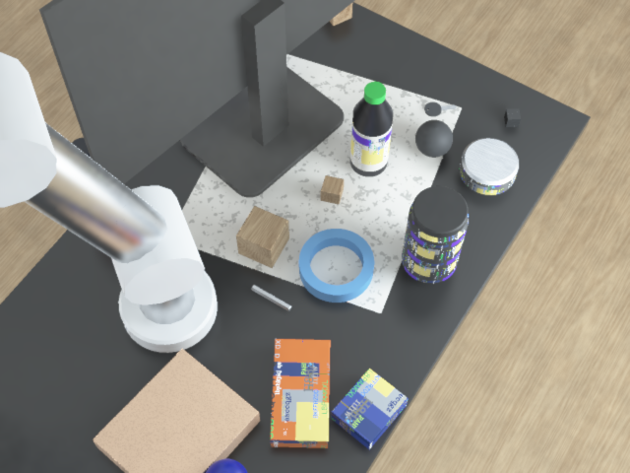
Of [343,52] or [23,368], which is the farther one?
[343,52]

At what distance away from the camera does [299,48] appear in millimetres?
1597

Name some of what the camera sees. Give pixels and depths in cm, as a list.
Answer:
- monitor [188, 74]: 125.8 cm
- ball [433, 138]: 144.5 cm

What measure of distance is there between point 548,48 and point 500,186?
4.221 feet

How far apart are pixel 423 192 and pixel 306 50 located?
1.385 feet

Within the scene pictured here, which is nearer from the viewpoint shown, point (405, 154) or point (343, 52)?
point (405, 154)

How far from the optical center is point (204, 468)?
1.217m

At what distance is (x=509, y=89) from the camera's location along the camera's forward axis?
1.557 m

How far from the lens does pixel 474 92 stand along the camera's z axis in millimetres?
1554

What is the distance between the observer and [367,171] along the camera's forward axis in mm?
1461

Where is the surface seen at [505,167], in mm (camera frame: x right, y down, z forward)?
(282, -103, 1441)

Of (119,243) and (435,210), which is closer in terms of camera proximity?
(119,243)

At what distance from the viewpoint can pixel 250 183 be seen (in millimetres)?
1454

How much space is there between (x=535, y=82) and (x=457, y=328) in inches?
53.40

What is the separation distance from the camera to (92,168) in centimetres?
101.7

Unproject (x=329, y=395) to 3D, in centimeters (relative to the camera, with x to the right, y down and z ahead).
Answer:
(1.9, 21.2, 130.1)

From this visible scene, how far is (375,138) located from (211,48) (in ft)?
0.899

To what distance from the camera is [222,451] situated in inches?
48.35
